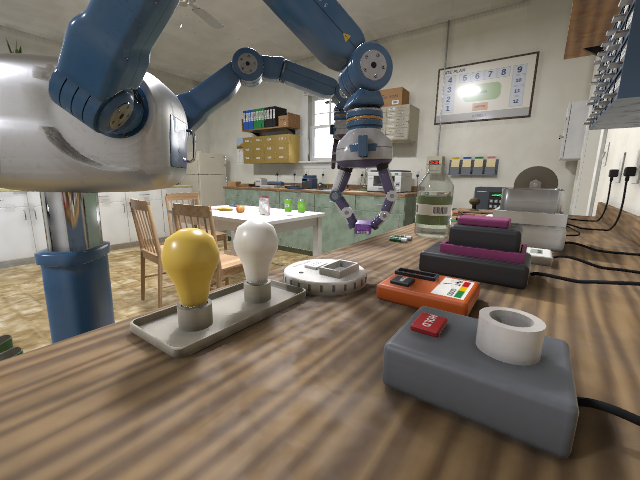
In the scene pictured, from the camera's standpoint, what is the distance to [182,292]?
13.04 inches

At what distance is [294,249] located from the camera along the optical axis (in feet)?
14.519

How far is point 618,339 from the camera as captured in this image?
341 mm

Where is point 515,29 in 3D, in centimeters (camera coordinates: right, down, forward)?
(193.1, -208.0, 306.7)

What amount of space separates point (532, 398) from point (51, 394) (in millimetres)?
349

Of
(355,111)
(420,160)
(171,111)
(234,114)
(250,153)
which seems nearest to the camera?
(355,111)

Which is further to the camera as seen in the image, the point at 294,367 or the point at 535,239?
the point at 535,239

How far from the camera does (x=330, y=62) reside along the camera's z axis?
0.486 metres

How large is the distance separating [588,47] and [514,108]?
2.097 metres

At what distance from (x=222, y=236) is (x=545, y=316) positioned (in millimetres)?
3259

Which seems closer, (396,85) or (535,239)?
(535,239)

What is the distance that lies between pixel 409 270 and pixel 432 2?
361.3cm

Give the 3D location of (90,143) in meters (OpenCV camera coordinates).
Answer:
(-0.475, -0.200, 0.642)

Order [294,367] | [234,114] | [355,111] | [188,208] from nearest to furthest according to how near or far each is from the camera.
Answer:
[294,367]
[355,111]
[188,208]
[234,114]

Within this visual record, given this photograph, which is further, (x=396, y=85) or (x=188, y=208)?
(x=396, y=85)

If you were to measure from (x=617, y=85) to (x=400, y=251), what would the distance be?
0.592m

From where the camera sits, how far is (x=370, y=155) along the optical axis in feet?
1.606

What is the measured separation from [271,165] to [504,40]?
3.468m

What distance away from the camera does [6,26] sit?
3.658 m

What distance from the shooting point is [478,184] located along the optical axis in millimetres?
3467

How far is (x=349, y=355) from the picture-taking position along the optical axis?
303 millimetres

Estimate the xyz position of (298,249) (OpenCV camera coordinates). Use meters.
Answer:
(-0.303, 0.134, 4.382)

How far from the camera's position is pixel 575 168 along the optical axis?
2.969 metres
